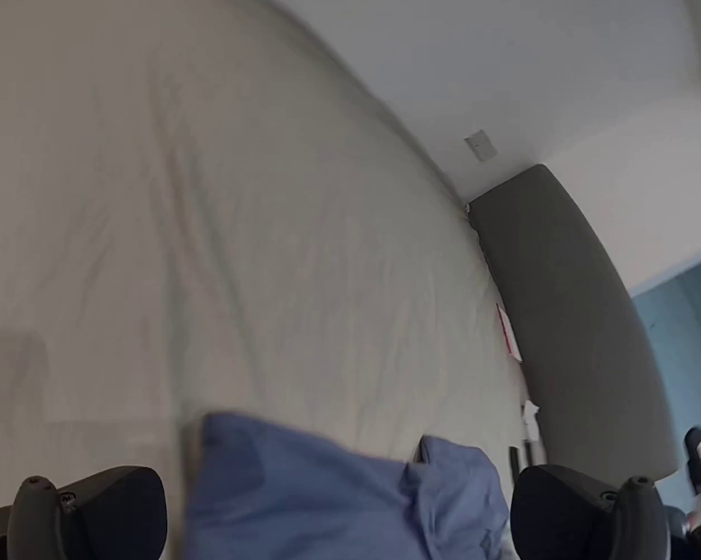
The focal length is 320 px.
Hey, which is nearer the camera, the spot at (514, 393) or the spot at (532, 219)?
The spot at (514, 393).
How far away from the viewer does the spot at (528, 212) sit? A rough figure will do. Spell it out.
One hundred thirty-eight centimetres.
For this image, is the camera closer to the spot at (458, 133) or not, when compared with the spot at (586, 225)?
No.
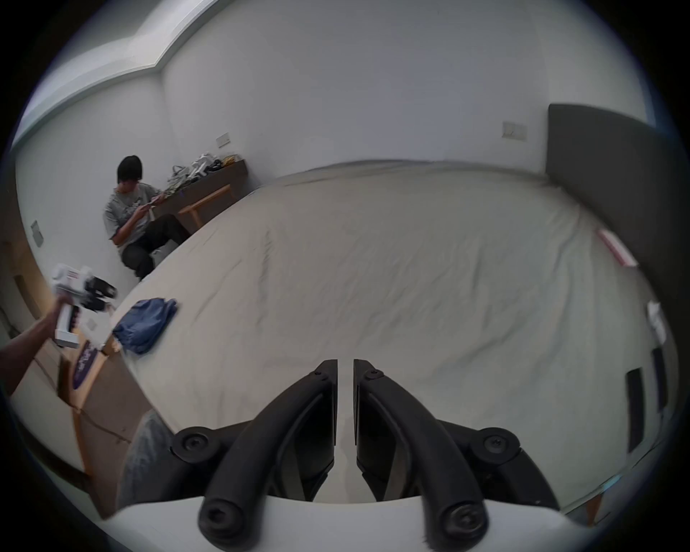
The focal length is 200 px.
Hey, which is nearer the camera, the spot at (458, 410) or the spot at (286, 399)?
The spot at (286, 399).
How far away from the viewer does the spot at (201, 357) sit? A rough figure will do. Spell it out.
Thirty centimetres.
For this image, is the camera closer to the spot at (366, 123) or not, when compared with the spot at (272, 154)?
Yes.
